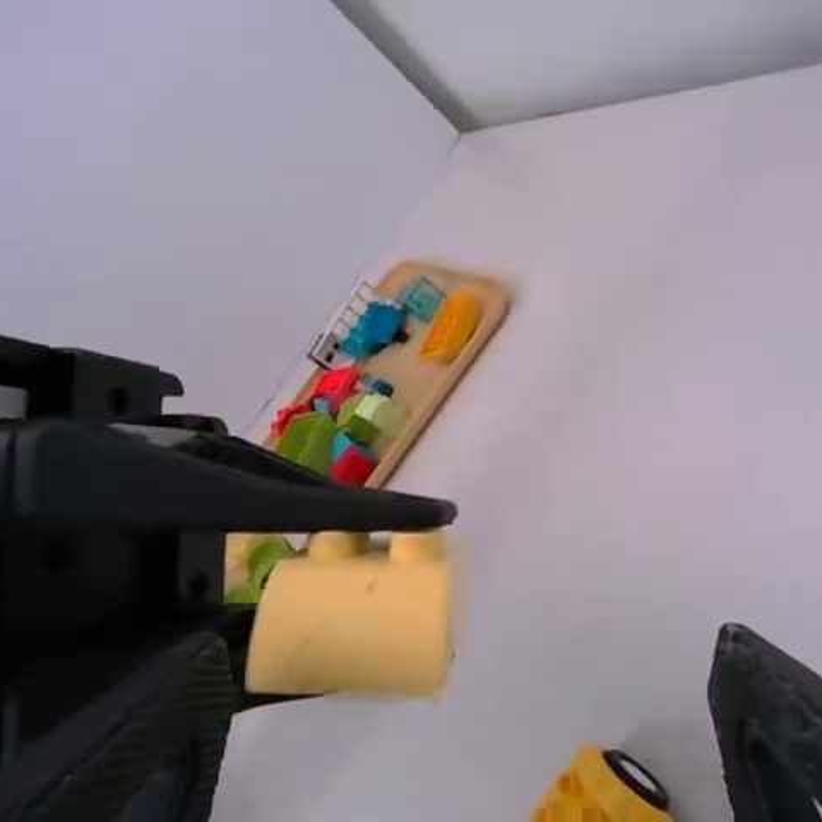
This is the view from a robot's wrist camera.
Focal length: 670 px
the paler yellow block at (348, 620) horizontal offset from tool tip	left 2 centimeters
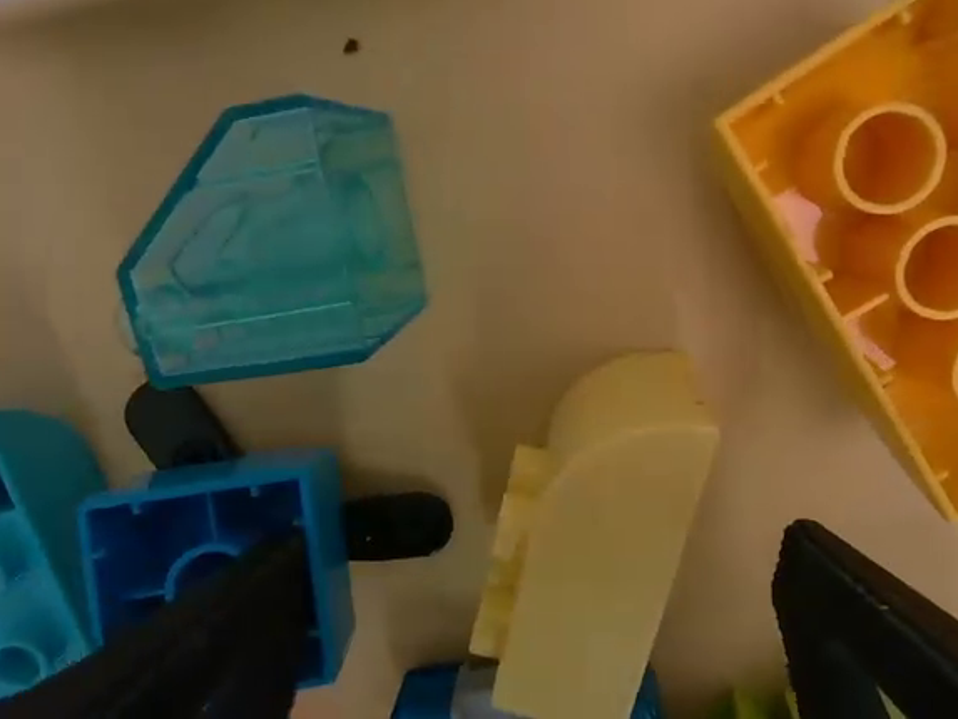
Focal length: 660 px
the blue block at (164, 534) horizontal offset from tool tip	left 6 centimeters
